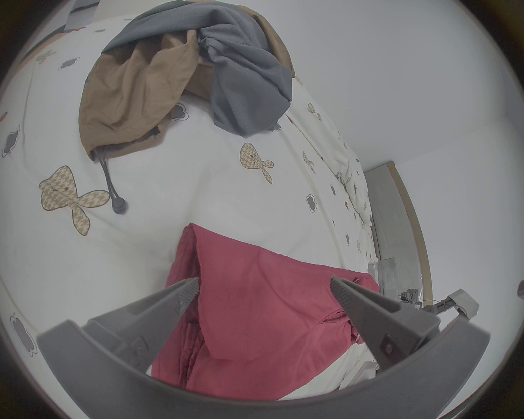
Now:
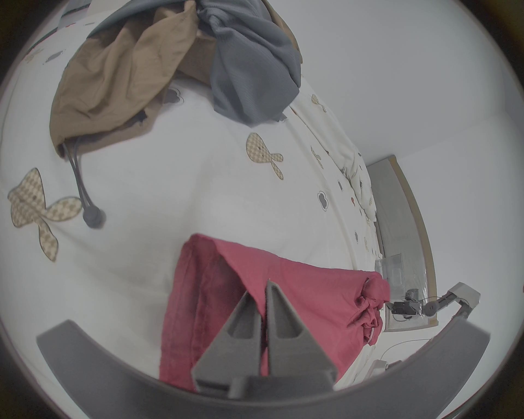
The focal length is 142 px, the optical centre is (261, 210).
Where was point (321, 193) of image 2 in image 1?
[310, 196]
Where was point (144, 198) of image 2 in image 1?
[158, 194]
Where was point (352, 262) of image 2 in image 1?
[340, 262]
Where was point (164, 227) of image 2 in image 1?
[172, 216]
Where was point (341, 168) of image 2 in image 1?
[336, 174]
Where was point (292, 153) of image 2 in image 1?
[283, 159]
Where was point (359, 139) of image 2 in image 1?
[357, 145]
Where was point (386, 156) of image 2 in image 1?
[385, 163]
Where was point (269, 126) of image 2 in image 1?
[263, 136]
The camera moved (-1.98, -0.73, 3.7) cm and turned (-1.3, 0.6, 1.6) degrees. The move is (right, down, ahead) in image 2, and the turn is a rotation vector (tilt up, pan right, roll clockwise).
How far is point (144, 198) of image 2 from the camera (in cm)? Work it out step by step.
In image 1: (158, 194)
Lens distortion: too large to triangulate
Estimated depth ≈ 8.8 cm
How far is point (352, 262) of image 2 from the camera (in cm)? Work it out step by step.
In image 1: (340, 262)
Lens distortion: too large to triangulate
Estimated depth ≈ 34.1 cm
